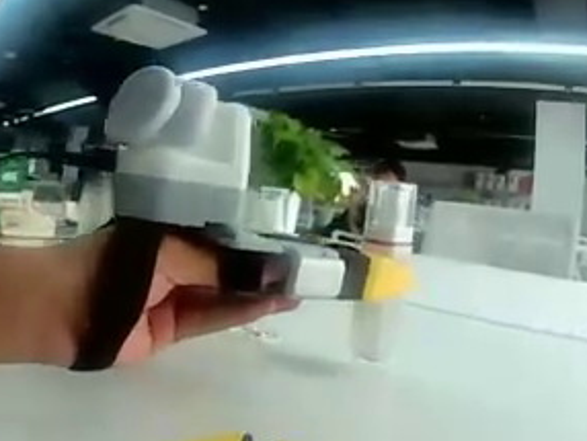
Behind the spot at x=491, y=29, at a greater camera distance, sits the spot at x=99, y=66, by 1.51 m.
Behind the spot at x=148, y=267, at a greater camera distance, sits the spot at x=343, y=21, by 3.47 m.
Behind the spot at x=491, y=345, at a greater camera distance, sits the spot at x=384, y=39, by 3.51 m.
